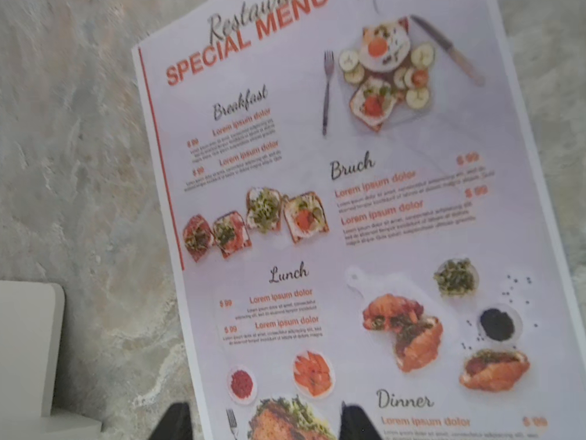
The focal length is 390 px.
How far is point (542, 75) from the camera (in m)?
0.168
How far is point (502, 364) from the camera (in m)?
0.177
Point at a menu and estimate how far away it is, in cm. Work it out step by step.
Position in the image: (371, 268)
Edges: (177, 297), (548, 199)
Span in the image = sqrt((548 - 177)**2 + (297 - 199)**2) = 384 px
True span ~ 21.4 cm
Distance = focal length * true span / span in the image = 390 * 21.4 / 384 = 21.7 cm
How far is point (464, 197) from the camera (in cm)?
18.3
